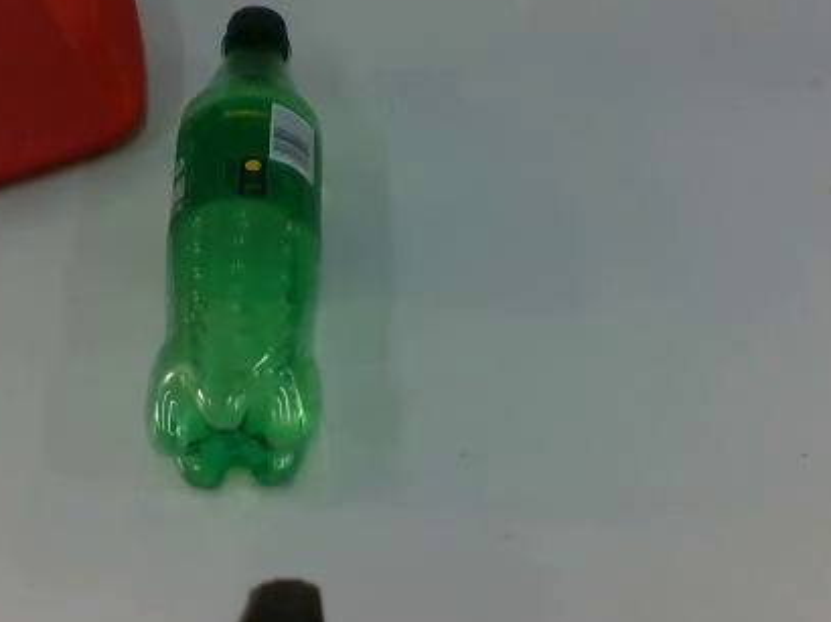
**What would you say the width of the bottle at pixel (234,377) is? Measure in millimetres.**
58 mm

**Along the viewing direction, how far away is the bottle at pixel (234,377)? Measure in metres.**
0.426 m

